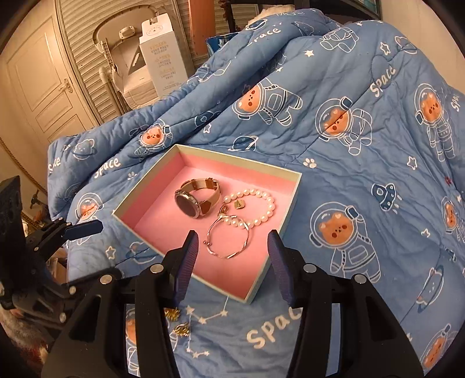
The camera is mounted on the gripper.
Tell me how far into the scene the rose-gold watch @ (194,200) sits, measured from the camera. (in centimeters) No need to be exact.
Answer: 21 cm
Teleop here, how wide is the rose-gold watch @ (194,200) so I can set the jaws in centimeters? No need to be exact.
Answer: 6 cm
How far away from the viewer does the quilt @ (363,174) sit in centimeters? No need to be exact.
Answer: 23 cm
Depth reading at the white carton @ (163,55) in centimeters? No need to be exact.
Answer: 40 cm
